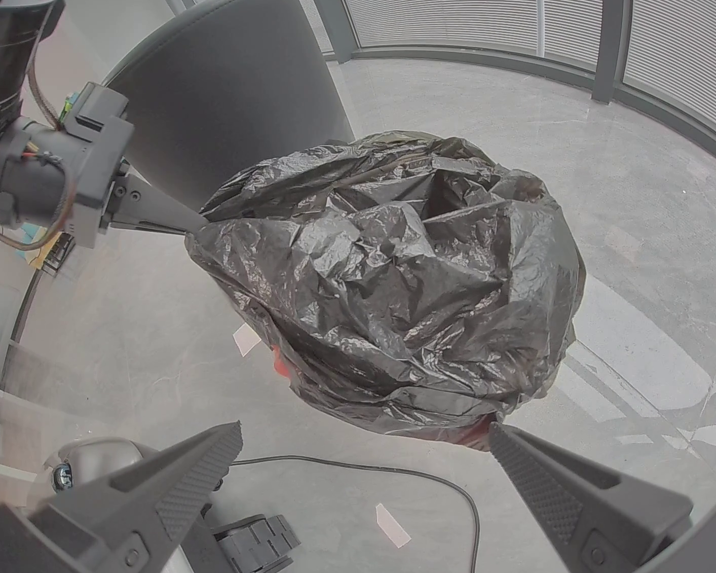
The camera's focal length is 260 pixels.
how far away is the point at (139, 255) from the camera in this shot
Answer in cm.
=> 91.3 cm or so.
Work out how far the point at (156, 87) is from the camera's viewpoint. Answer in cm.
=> Looks like 18.0 cm.
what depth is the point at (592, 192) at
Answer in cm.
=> Roughly 40.8 cm.
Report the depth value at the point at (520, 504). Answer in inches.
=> I'd say 9.1 in.
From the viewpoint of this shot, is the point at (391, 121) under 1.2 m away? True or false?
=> true
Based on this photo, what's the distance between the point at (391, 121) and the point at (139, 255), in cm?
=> Looks like 111.2 cm.
